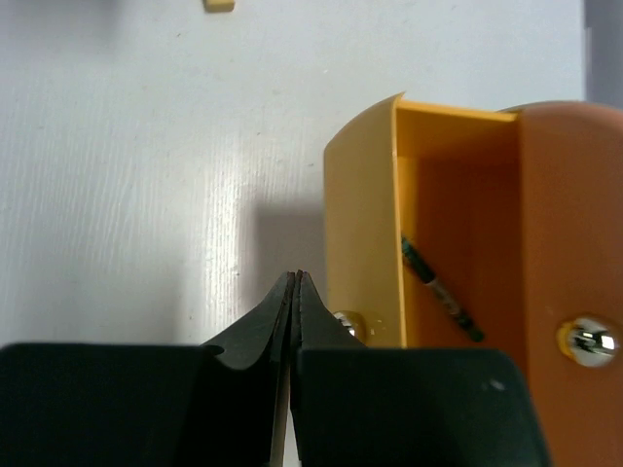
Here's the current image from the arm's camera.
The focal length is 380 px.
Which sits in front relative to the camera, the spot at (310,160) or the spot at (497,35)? The spot at (310,160).
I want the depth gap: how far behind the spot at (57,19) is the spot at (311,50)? About 2.7 inches.
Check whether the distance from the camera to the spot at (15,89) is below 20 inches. Yes.
